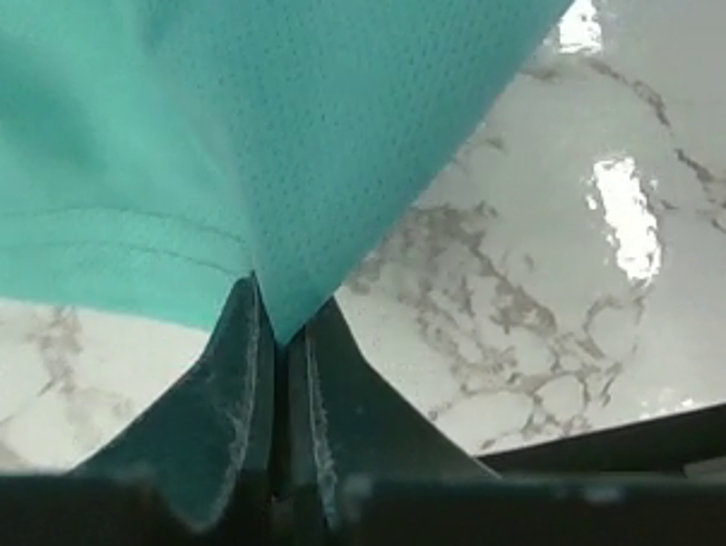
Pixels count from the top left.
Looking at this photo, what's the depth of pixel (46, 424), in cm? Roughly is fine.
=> The depth of pixel (46, 424) is 19 cm.
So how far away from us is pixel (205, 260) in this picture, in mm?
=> In this image, the depth of pixel (205, 260) is roughly 167 mm.
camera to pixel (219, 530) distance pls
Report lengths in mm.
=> In camera coordinates, pixel (219, 530) has a depth of 44 mm.
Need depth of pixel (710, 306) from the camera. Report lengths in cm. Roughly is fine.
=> The estimated depth of pixel (710, 306) from the camera is 17 cm.
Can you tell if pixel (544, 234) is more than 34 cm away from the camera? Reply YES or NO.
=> NO
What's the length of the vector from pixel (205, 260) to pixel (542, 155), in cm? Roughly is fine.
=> Between pixel (205, 260) and pixel (542, 155), the distance is 6 cm.
